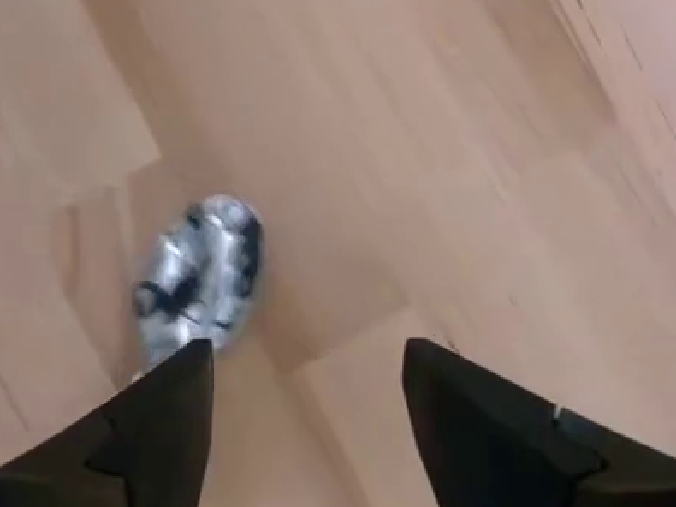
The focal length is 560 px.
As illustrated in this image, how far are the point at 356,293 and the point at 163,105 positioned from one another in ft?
0.280

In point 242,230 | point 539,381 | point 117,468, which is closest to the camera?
point 117,468

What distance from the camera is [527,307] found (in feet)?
0.602

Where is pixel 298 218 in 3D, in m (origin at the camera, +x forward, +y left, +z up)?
(0.175, 0.013, 0.011)

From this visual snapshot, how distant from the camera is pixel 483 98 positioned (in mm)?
190

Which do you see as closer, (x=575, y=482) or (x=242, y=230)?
(x=575, y=482)

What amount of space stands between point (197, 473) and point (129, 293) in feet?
0.298

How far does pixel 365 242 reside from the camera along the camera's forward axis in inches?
6.98

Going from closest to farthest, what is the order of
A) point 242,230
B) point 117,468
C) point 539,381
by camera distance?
1. point 117,468
2. point 242,230
3. point 539,381

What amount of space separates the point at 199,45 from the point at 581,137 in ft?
0.420

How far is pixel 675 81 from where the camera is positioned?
20.2 centimetres

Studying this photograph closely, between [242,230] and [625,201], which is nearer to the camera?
[242,230]

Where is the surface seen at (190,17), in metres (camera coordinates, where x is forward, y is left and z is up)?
(0.177, 0.048, 0.076)

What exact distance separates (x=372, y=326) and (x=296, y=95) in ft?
0.253

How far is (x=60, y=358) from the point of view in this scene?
0.515 feet

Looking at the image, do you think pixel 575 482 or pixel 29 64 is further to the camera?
pixel 29 64

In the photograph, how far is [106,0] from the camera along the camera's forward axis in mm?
173

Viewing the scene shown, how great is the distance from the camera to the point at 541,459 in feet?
0.221

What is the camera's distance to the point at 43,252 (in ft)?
0.525

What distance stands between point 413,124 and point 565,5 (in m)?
0.068

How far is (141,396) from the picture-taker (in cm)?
7.4

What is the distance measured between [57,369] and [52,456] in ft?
0.372

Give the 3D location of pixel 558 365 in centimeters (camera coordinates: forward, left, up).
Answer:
(18.3, -6.8, -3.5)
